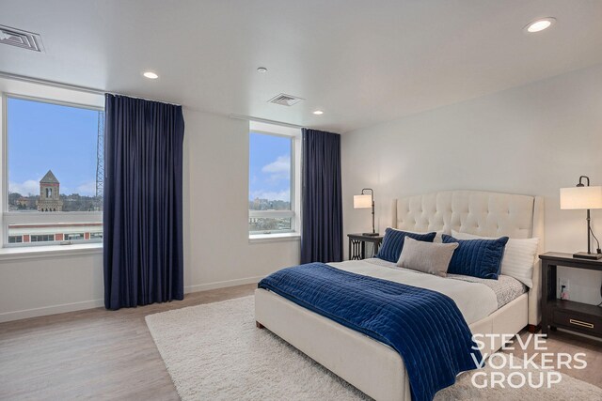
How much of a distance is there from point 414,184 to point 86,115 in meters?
4.48

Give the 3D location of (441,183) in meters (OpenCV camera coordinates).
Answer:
(1.86, -0.22, 4.17)

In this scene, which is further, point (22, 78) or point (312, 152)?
point (312, 152)

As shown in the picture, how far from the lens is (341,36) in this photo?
95.2 inches

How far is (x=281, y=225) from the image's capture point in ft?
18.5

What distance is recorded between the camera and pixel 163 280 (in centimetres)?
396

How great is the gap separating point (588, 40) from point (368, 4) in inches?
72.9

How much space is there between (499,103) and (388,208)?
1991 mm

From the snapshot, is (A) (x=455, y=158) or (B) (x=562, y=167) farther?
(A) (x=455, y=158)

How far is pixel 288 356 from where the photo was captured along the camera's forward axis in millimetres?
2521

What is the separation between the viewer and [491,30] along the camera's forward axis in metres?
2.31

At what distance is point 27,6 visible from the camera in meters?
2.05

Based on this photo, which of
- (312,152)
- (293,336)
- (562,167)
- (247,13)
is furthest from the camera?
(312,152)

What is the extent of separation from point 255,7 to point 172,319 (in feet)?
9.87

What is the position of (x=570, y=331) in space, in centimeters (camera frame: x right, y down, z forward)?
(242, 117, 283)

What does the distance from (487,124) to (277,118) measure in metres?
2.76

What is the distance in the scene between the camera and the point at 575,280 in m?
3.00

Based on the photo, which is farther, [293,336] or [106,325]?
[106,325]

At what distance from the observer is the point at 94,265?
12.3 ft

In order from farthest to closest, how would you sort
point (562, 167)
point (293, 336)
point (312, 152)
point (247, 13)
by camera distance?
point (312, 152), point (562, 167), point (293, 336), point (247, 13)

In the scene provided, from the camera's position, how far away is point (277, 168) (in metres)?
5.60

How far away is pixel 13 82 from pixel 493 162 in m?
5.28

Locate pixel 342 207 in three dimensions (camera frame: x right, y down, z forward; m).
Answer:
(0.76, 0.12, 5.73)
